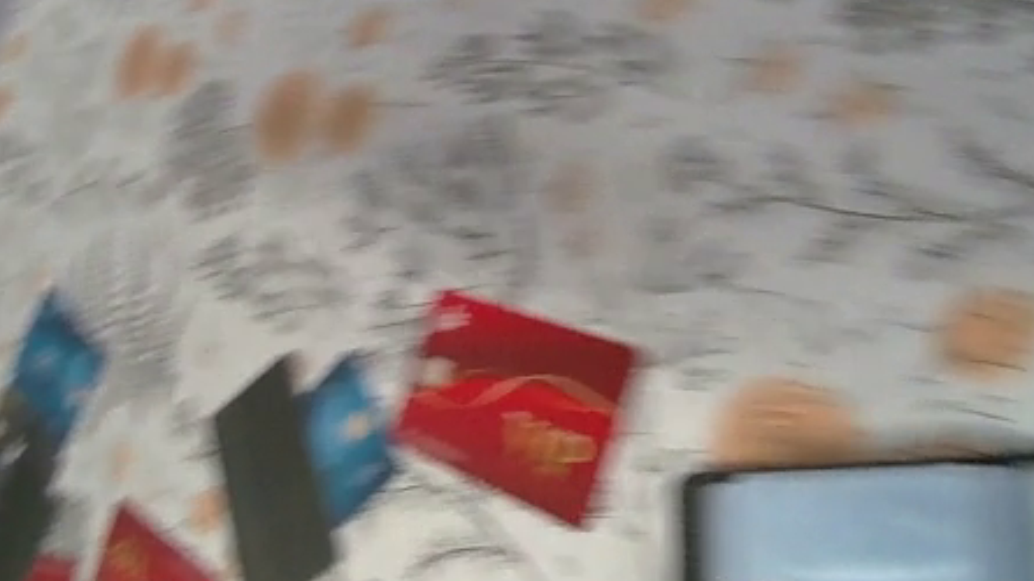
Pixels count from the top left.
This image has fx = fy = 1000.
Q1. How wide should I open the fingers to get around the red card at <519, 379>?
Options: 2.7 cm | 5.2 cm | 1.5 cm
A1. 5.2 cm

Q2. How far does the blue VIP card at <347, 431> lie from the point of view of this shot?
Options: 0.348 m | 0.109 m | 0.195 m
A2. 0.348 m

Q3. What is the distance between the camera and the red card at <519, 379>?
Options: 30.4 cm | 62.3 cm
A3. 30.4 cm

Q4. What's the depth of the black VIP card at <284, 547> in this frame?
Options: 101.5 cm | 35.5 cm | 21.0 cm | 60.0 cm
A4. 35.5 cm

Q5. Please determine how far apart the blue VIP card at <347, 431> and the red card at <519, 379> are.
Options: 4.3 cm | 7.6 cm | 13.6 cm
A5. 7.6 cm

